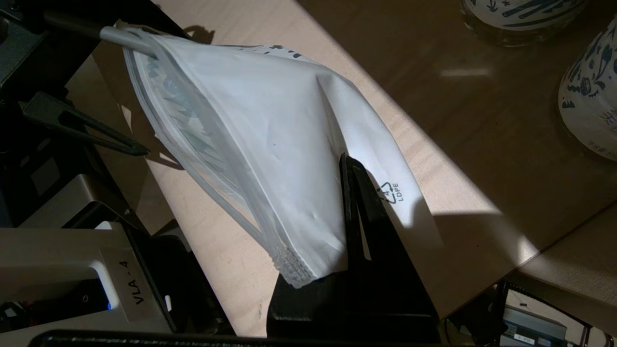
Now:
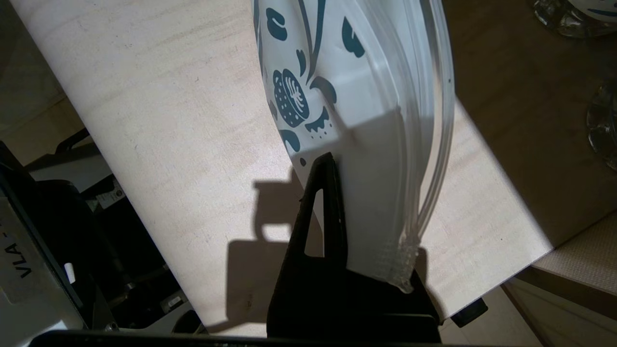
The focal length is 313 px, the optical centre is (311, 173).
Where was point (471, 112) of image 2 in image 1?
[430, 132]
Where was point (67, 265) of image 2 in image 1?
[166, 297]
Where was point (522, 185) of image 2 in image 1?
[492, 191]
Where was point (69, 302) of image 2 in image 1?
[167, 326]
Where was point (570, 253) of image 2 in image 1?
[549, 253]
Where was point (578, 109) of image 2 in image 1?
[541, 109]
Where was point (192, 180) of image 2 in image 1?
[218, 218]
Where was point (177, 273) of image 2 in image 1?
[214, 290]
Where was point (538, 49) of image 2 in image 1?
[487, 65]
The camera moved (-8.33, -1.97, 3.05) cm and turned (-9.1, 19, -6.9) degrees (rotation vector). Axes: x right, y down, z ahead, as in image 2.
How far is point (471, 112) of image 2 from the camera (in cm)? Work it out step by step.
Same point in image 1: (430, 132)
Lens distortion: small
Corrected for the turn = (430, 132) rotated by (9.1, -19, 6.9) degrees = (330, 92)
Parallax in x = 330 - 471 = -141 px
Pixels from centre = 330 - 311 = 19 px
Depth = (focal length · move right - pixels from centre · move ahead) / parallax = (313 · (-8.33) - 19 · 3.05) / (-141) = (-2607.29 - 57.95) / (-141) = -2665.24 / (-141) = 18.9 cm
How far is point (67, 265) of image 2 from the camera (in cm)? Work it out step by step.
Same point in image 1: (166, 297)
Lens distortion: small
Corrected for the turn = (166, 297) rotated by (9.1, -19, 6.9) degrees = (8, 237)
Parallax in x = 8 - 67 = -59 px
Pixels from centre = 8 - 311 = -303 px
Depth = (focal length · move right - pixels from centre · move ahead) / parallax = (313 · (-8.33) - (-303) · 3.05) / (-59) = (-2607.29 - (-924.15)) / (-59) = -1683.14 / (-59) = 28.5 cm
